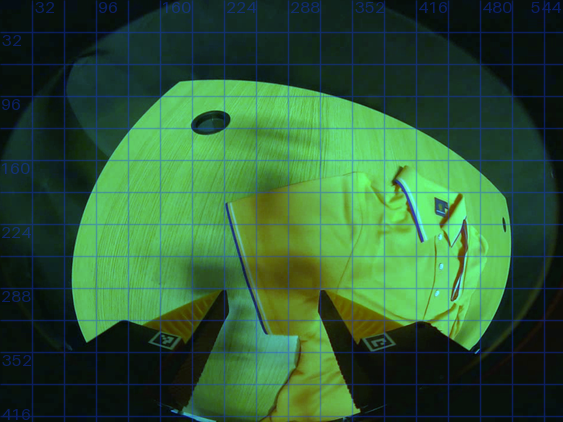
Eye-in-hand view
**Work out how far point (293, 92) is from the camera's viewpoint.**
~0.268m.

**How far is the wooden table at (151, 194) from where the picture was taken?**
~0.176m.

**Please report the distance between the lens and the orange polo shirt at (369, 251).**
~0.179m.

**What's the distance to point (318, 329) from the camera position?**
~0.149m.

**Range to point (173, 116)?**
~0.221m.

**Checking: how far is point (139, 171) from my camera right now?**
~0.183m.

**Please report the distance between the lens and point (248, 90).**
~0.258m.

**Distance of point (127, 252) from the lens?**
~0.148m.

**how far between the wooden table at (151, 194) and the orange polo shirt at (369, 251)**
~0.251m.

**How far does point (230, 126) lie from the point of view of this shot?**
~0.222m.

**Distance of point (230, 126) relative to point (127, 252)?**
~0.218m.

